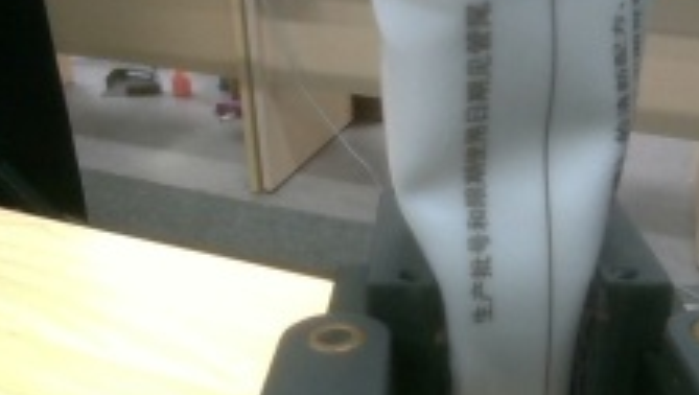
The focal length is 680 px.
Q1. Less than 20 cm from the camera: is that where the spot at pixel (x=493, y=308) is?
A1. Yes

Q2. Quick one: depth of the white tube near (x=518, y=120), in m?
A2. That's 0.069 m.

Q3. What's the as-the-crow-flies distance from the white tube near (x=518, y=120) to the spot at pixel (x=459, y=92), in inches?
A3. I get 0.3 in.

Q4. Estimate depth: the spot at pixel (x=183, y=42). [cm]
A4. I'd estimate 178.5 cm.

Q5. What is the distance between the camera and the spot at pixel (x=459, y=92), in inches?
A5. The spot at pixel (x=459, y=92) sits about 2.7 in away.

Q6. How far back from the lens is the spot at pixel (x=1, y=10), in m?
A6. Maybe 1.365 m.

